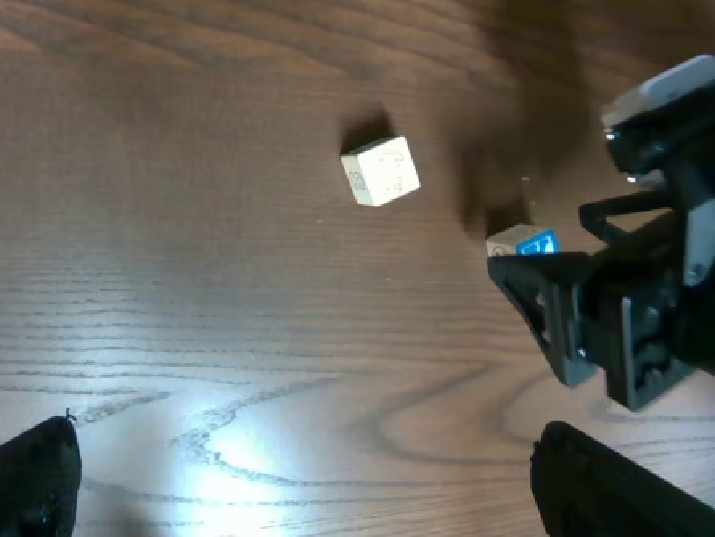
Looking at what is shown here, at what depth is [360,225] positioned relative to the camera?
31.8 cm

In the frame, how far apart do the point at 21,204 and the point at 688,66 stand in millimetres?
297

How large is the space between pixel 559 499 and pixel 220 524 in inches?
11.18

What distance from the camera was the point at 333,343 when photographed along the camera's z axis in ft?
1.06

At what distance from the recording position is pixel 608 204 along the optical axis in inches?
12.42

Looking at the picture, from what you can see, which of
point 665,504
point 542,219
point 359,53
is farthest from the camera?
point 542,219

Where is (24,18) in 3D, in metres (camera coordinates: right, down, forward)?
(-0.161, -0.121, 0.235)

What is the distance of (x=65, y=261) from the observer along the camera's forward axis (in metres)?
0.26

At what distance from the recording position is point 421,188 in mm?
330

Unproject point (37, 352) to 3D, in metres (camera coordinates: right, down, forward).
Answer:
(-0.170, 0.045, 0.261)

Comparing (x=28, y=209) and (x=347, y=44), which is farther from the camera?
(x=347, y=44)

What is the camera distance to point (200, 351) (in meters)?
0.29

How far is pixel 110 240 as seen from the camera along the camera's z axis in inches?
10.46

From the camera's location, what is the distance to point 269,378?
0.31 m

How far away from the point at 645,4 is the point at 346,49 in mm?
221

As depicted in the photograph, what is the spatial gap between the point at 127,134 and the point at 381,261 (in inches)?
6.43

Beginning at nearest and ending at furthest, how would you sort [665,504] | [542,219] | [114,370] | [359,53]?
[665,504], [114,370], [359,53], [542,219]

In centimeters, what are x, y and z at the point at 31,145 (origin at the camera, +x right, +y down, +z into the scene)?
(-16.3, -6.1, 24.4)

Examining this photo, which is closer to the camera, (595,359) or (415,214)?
(595,359)

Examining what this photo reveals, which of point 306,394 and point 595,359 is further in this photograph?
point 306,394

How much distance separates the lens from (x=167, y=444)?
11.65 inches

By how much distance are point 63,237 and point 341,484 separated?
23.0 centimetres

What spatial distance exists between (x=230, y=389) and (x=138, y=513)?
0.297 feet
